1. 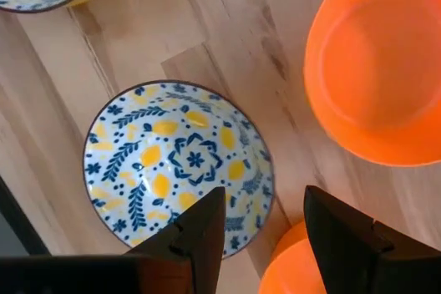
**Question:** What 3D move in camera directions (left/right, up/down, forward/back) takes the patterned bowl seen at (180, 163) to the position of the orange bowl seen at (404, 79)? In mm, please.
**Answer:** Right 162 millimetres, up 59 millimetres, back 27 millimetres.

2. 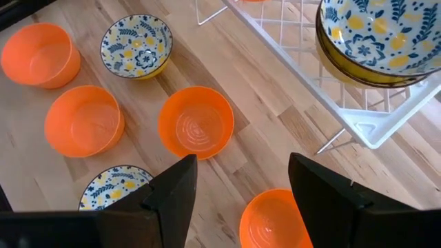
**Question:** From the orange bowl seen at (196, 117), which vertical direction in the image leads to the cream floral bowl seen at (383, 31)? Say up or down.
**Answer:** Up.

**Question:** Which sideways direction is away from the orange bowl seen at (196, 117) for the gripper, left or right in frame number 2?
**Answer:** Right.

